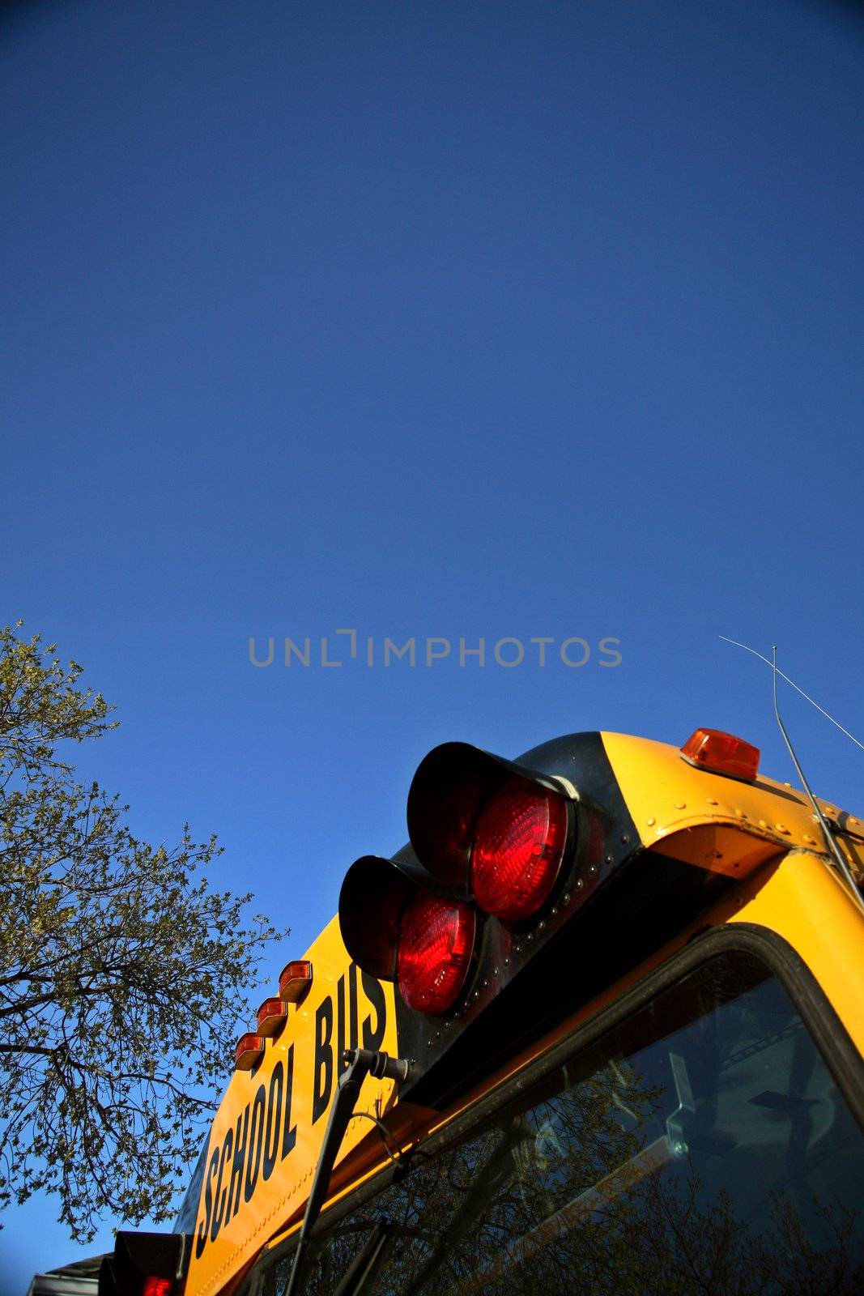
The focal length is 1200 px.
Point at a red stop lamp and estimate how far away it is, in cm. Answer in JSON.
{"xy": [518, 849], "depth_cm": 152.6}
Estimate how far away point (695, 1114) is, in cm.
141.6
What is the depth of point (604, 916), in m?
1.43
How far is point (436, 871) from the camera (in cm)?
164.2
